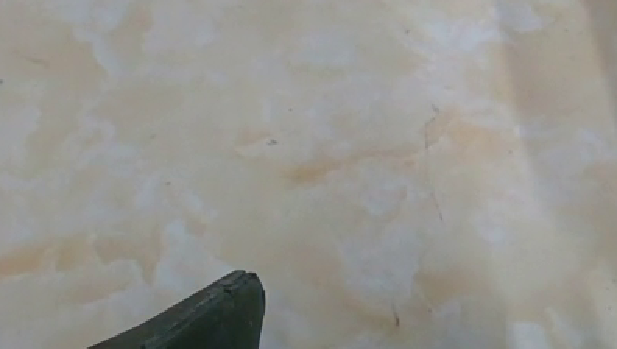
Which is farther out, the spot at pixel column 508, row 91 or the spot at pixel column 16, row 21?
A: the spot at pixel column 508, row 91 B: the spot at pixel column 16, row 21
B: the spot at pixel column 16, row 21
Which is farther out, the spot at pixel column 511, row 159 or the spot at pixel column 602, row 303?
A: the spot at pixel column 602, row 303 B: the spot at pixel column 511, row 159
B: the spot at pixel column 511, row 159
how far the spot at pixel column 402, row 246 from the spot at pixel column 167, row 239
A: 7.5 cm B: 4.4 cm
A: 7.5 cm
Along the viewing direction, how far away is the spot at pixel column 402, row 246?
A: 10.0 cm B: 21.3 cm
B: 21.3 cm
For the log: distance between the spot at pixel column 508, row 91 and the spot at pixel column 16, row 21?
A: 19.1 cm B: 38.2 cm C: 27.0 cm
A: 19.1 cm
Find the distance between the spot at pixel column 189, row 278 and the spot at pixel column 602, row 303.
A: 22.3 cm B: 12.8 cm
B: 12.8 cm
